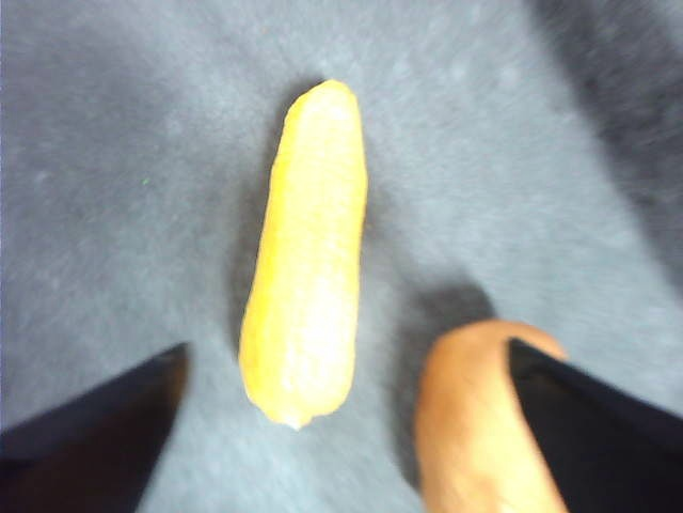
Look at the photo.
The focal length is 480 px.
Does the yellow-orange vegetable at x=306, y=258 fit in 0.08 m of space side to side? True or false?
True.
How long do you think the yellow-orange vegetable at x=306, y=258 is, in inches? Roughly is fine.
About 5 in, I think.
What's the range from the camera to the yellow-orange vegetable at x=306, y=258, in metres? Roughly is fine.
Approximately 0.18 m.
